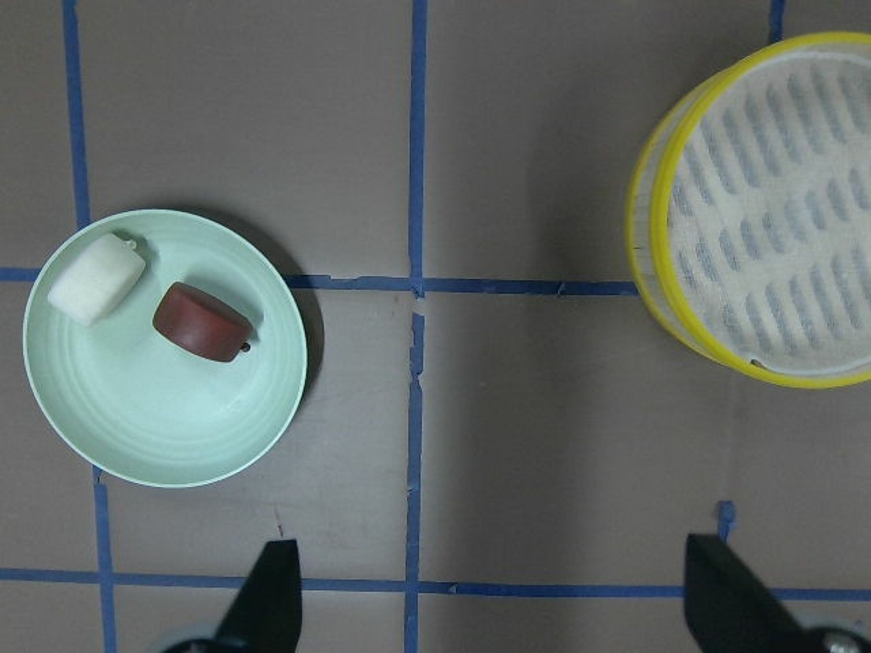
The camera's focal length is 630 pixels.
width across the plate near (162,436) = 20.1cm
the plate near (162,436) z-depth = 47.8cm
